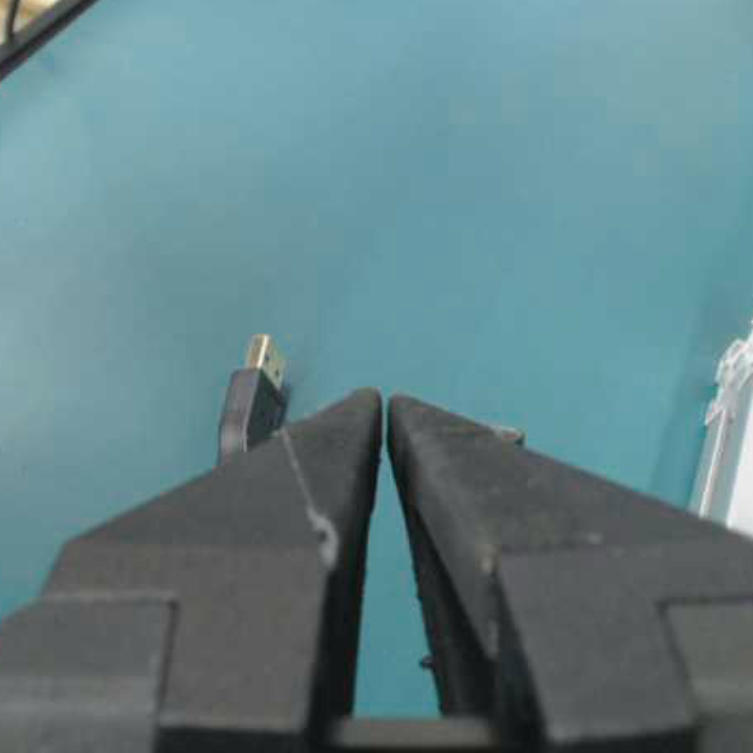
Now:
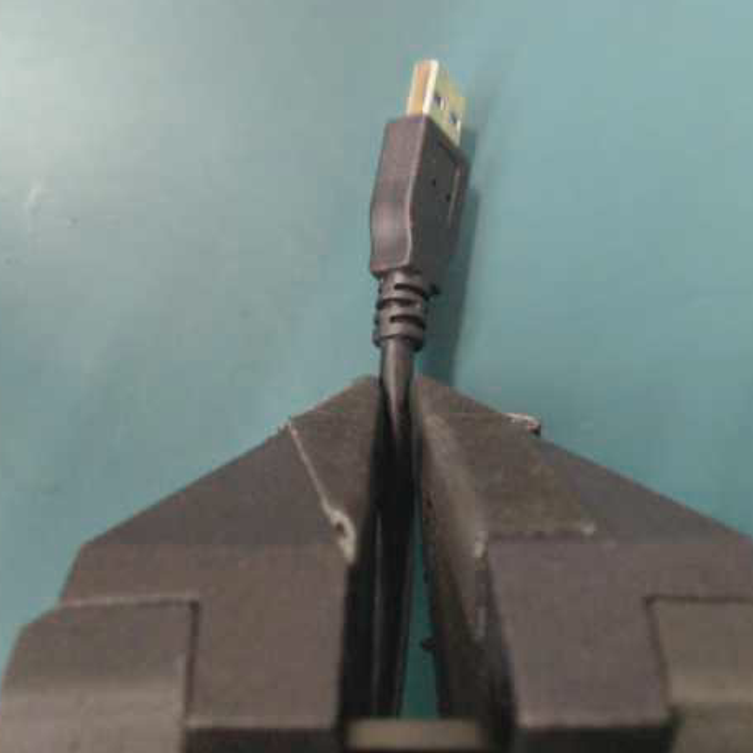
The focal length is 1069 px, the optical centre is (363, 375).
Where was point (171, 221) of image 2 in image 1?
[95, 476]
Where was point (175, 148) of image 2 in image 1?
[104, 427]
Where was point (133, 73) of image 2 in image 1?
[80, 372]
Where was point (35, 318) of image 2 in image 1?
out of view
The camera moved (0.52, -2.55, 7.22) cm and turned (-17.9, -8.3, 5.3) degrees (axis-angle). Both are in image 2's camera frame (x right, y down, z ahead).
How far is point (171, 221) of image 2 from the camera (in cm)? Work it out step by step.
Match in image 1: (95, 476)
Lens distortion: small
With the camera's turn undone = (95, 476) rotated by (17.9, 8.3, -5.3) degrees = (248, 157)
Shift in x = 248 − 171 = 77 px
Pixels from centre = 248 − 363 = -115 px
Depth = (focal length × move right − pixels from centre × move ahead) / shift = (1069 × 0.52 − (-115) × 7.22) / 77 = (555.88 − (-830.3)) / 77 = 1386.18 / 77 = 18.0 cm
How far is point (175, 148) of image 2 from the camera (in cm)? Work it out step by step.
Match in image 1: (104, 427)
Lens distortion: small
With the camera's turn undone = (104, 427) rotated by (17.9, 8.3, -5.3) degrees = (249, 106)
Shift in x = 249 − 175 = 74 px
Pixels from centre = 249 − 363 = -114 px
Depth = (focal length × move right − pixels from centre × move ahead) / shift = (1069 × 0.52 − (-114) × 7.22) / 74 = (555.88 − (-823.08)) / 74 = 1378.96 / 74 = 18.6 cm
